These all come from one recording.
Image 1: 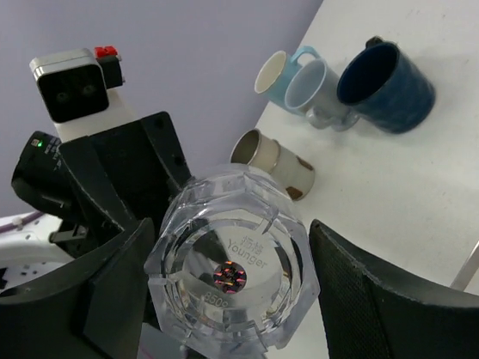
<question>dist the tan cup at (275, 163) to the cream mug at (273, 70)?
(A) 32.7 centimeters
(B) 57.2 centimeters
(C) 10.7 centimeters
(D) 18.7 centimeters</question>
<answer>D</answer>
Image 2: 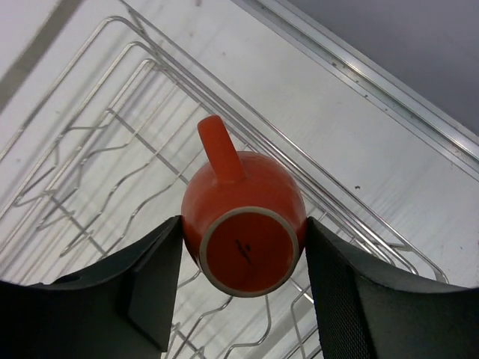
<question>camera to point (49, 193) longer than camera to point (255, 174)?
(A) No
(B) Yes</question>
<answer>B</answer>
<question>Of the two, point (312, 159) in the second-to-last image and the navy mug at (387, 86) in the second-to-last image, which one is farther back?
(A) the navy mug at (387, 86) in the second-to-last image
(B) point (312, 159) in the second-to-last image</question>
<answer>B</answer>
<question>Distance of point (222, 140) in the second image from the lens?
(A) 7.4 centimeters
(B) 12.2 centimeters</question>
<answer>B</answer>
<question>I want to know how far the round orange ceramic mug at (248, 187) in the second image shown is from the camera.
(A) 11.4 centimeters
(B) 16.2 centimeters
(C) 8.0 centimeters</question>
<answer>A</answer>
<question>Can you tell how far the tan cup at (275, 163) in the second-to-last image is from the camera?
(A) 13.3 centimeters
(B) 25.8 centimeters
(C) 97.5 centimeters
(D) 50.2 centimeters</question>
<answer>D</answer>
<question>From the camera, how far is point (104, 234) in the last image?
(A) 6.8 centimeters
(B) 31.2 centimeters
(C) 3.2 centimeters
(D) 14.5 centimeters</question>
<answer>B</answer>
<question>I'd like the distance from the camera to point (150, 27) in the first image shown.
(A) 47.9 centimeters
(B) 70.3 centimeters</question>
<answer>B</answer>
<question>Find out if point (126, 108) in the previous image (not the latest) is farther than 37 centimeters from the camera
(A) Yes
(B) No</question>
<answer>B</answer>
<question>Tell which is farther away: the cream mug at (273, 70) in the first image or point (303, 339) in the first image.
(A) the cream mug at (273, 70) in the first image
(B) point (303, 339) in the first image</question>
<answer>A</answer>
